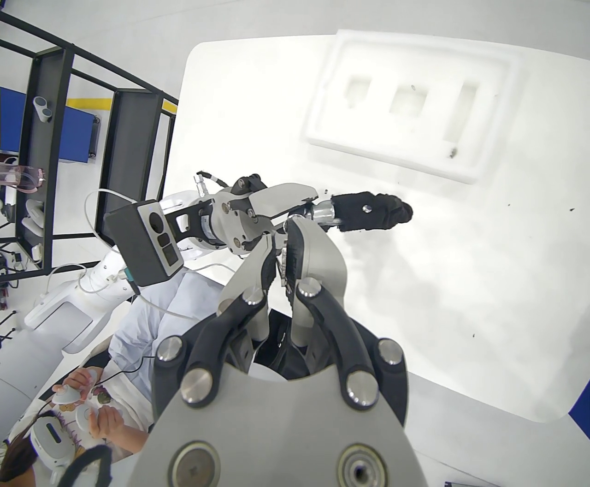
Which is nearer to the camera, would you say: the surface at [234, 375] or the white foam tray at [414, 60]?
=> the surface at [234, 375]
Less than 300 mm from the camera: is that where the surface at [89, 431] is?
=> no
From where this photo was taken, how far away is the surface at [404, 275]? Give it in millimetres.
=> 406 mm
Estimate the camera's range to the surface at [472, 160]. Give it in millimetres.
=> 325 mm
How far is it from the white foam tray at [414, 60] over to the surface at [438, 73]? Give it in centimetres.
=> 4.6 cm
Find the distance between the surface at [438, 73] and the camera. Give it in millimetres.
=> 338 mm
